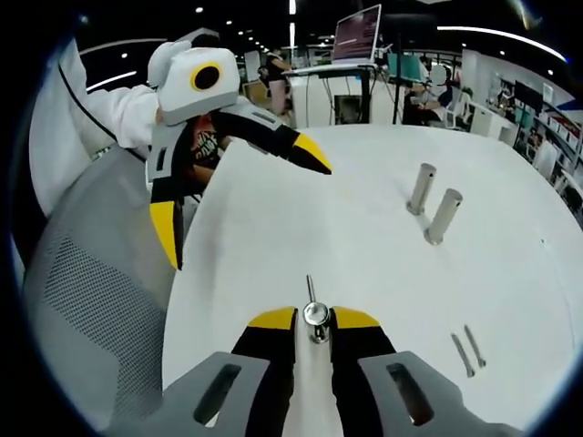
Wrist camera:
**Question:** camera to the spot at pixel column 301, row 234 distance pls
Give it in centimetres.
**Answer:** It's 21.4 centimetres away.

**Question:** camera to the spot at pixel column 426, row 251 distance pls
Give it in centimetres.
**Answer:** It's 17.9 centimetres away.

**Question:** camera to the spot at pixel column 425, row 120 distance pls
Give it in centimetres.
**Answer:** It's 168.0 centimetres away.

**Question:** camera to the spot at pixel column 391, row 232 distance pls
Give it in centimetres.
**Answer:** It's 20.3 centimetres away.

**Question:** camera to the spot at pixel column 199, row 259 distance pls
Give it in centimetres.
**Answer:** It's 20.0 centimetres away.

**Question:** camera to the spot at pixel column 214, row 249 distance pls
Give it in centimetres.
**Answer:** It's 20.8 centimetres away.

